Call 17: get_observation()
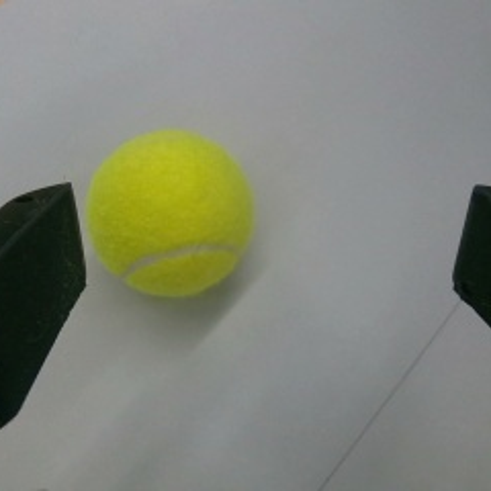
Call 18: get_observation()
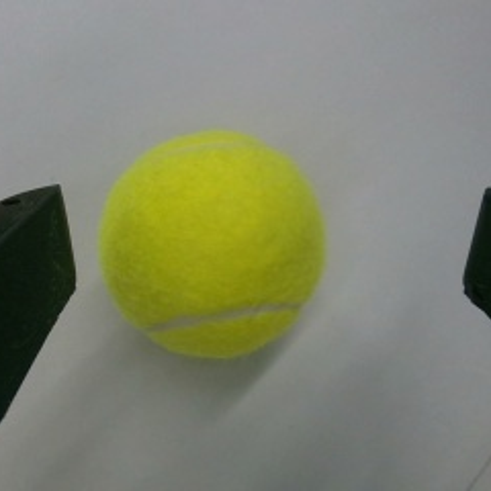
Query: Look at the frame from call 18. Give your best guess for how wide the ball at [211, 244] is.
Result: To fit around the ball at [211, 244], the fingers should spread 2.4 inches.
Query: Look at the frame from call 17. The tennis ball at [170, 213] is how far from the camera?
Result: Along the camera's viewing axis, the tennis ball at [170, 213] is 5.9 inches out.
